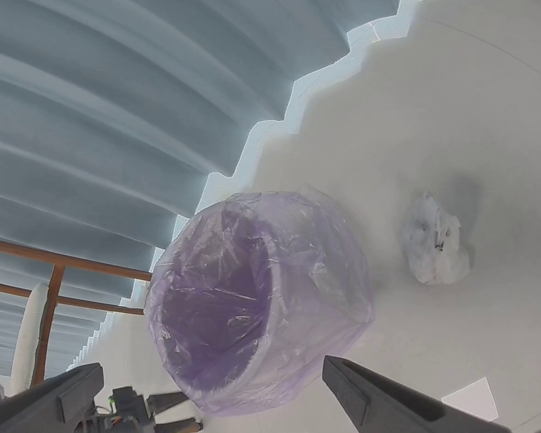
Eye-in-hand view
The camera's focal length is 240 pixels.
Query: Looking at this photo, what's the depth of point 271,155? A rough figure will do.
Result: ~618 millimetres.
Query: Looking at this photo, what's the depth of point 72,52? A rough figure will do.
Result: ~339 millimetres.
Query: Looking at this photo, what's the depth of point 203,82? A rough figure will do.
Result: ~554 millimetres.
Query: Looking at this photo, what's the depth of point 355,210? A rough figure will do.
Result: ~429 millimetres.
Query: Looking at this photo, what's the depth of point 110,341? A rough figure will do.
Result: ~997 millimetres.
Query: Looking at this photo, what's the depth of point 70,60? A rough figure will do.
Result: ~338 millimetres.
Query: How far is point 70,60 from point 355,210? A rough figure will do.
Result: ~625 millimetres.
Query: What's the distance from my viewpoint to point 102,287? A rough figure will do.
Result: ~839 millimetres.
